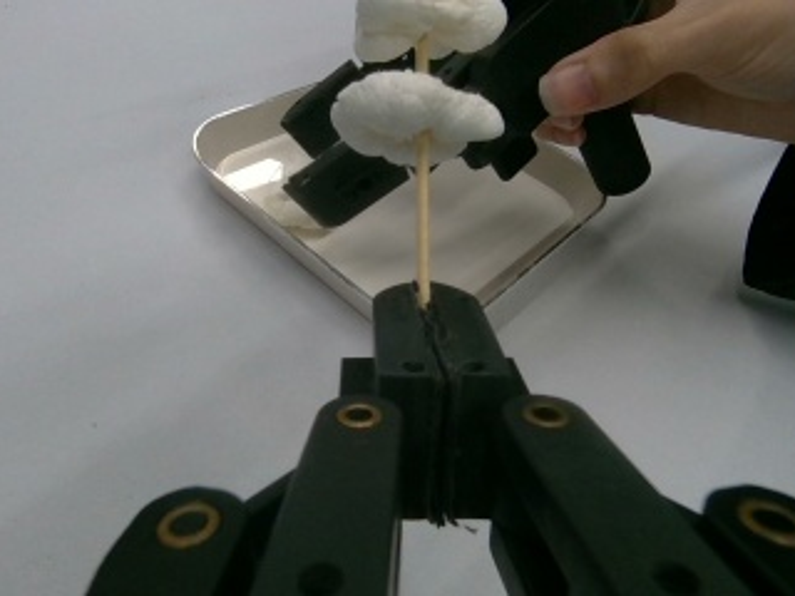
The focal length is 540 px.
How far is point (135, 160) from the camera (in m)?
0.244
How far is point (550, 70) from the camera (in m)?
0.163
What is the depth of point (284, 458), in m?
0.159
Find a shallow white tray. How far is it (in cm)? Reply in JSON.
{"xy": [503, 222], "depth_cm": 25.0}
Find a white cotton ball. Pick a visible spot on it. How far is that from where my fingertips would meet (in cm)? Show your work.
Where the fingertips would meet: at (411, 334), depth ≈ 11.4 cm
White cotton ball: at (458, 26), depth ≈ 11.7 cm
Forward = object depth − fingertip depth = 11.7 − 11.4 = 0.3 cm
Right of the fingertips ≈ 1.1 cm
Down from the fingertips ≈ -6.7 cm
Distance = √(forward² + right² + down²) = √(0.3² + 1.1² + (-6.7)²) = 6.8 cm
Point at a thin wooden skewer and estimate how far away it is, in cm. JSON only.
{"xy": [426, 40], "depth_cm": 12.2}
